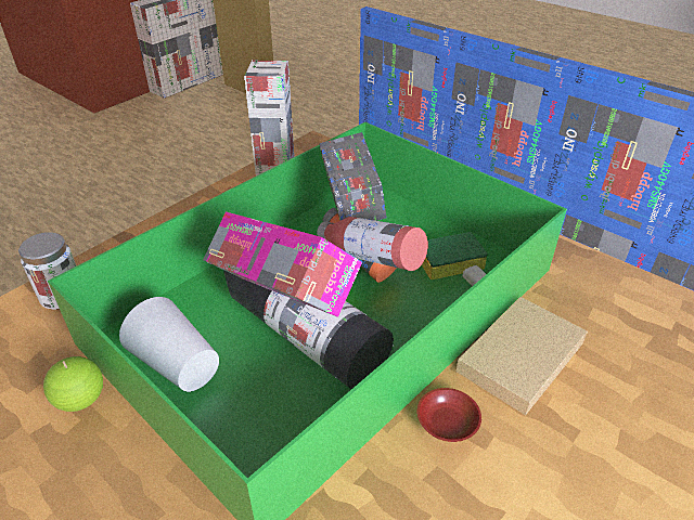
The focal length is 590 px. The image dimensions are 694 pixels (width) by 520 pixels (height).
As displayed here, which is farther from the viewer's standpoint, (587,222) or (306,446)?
(587,222)

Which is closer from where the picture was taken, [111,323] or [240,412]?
[240,412]

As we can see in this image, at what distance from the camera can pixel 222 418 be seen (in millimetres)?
731

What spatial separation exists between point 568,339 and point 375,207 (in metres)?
0.325

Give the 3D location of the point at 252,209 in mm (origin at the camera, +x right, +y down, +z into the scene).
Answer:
(-154, -82, 963)

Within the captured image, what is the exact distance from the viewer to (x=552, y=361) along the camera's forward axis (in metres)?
0.771

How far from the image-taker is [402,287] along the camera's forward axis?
35.99 inches

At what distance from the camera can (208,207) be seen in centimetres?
89.1

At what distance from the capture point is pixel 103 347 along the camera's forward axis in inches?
27.56

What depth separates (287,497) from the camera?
0.617 metres

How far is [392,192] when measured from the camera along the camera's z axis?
1116 mm

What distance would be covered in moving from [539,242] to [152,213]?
214.0 cm

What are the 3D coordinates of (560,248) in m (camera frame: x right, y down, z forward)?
(0.355, -0.019, 0.992)

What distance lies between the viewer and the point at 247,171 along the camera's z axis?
117.8 cm

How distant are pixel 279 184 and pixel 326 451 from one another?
488mm

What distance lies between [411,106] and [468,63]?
0.601 ft

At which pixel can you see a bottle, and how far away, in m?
(377, 242), 0.766 m

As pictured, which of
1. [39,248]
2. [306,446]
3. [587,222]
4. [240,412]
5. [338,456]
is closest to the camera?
[306,446]

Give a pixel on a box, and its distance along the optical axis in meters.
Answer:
[269, 113], 1.069 meters
